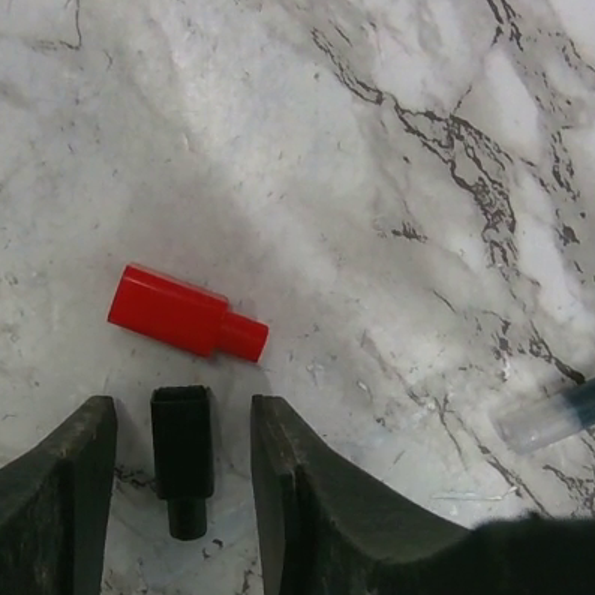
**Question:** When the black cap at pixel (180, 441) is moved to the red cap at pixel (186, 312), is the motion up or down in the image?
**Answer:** Up

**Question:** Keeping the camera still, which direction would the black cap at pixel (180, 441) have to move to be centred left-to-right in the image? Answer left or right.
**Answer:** Right

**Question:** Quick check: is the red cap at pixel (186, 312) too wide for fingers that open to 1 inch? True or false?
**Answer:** False

